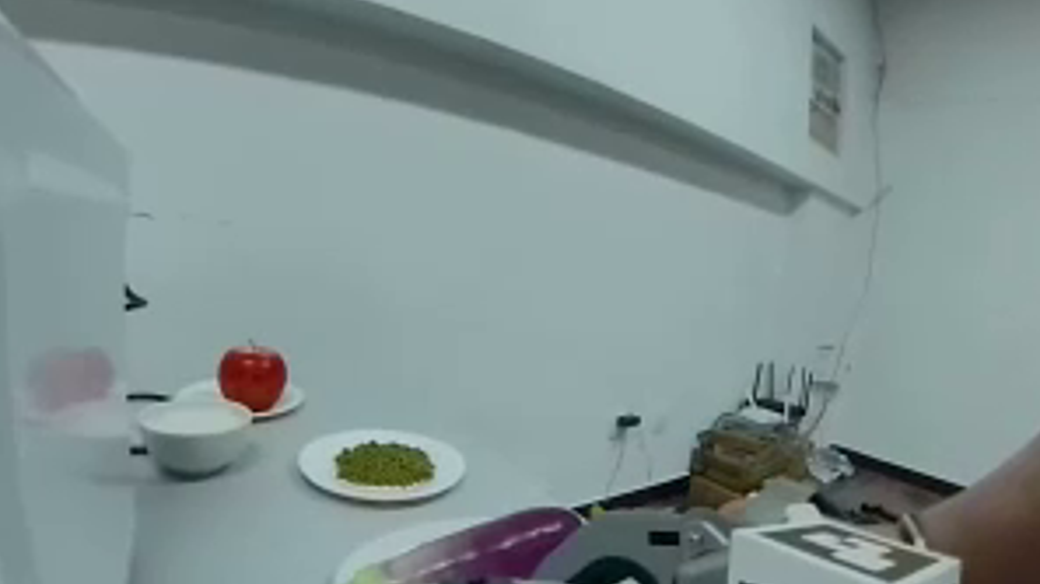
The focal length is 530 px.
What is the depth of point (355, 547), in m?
0.350
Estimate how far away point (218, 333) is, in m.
1.105
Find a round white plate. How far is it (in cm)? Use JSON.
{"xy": [320, 459], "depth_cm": 47.1}
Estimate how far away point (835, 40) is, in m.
2.190
